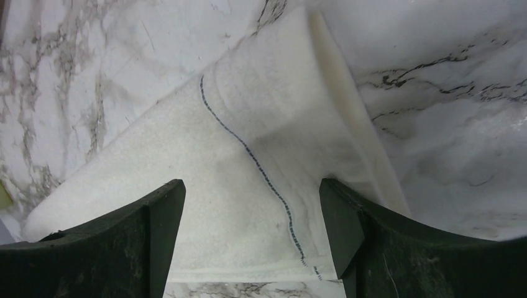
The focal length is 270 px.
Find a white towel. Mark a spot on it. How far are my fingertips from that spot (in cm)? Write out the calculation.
Where the fingertips would meet: at (253, 184), depth ≈ 14.9 cm
White towel: at (247, 135), depth ≈ 16.3 cm
Ahead = object depth - fingertip depth = 16.3 - 14.9 = 1.4 cm
Right of the fingertips ≈ -0.4 cm
Down from the fingertips ≈ -2.8 cm
Straight-line distance = √(ahead² + right² + down²) = √(1.4² + (-0.4)² + (-2.8)²) = 3.2 cm
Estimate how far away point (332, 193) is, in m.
0.128
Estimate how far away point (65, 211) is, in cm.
35.5
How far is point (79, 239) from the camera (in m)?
0.069
